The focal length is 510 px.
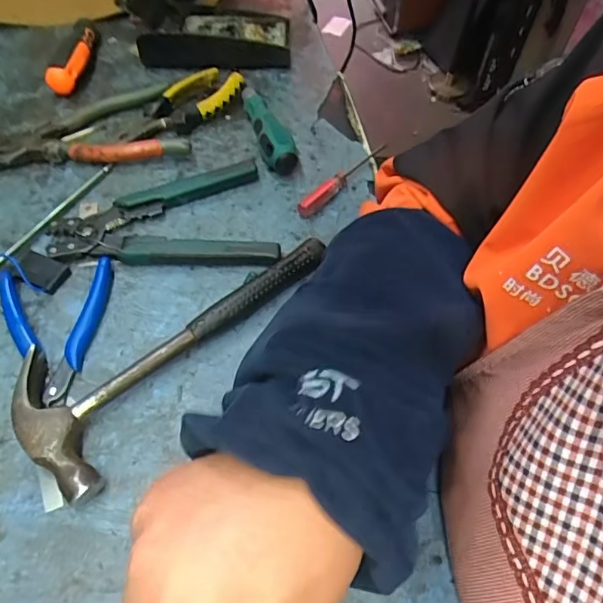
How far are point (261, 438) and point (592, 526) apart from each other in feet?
0.445

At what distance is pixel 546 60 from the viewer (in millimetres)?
1902

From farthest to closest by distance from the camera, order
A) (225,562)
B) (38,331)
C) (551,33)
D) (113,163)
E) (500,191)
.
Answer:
(551,33) → (113,163) → (38,331) → (500,191) → (225,562)

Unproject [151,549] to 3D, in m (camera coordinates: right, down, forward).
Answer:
(-0.056, 0.093, 0.192)

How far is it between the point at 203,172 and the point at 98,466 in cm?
27.0

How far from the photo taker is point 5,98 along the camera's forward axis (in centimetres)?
52.8

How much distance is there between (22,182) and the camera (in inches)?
18.08

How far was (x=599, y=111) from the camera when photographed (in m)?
0.205

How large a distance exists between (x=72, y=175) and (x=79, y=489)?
11.29 inches

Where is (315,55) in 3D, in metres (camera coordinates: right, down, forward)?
(0.016, -0.289, 0.598)

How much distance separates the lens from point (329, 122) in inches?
20.43

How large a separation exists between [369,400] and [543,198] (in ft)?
0.413

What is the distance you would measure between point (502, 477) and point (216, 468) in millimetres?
128

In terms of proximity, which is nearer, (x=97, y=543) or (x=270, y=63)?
(x=97, y=543)

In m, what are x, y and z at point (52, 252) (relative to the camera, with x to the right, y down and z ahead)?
(-0.196, -0.039, 0.401)

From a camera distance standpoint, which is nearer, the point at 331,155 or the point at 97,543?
the point at 97,543

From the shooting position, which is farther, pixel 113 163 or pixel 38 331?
pixel 113 163

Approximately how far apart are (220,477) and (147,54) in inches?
19.28

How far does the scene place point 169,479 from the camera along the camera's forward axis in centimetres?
22.8

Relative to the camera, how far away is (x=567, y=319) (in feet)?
0.703

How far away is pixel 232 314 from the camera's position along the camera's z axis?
0.372 metres

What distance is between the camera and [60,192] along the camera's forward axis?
0.450m

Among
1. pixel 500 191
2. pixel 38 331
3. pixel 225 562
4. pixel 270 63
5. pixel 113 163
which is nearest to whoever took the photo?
pixel 225 562
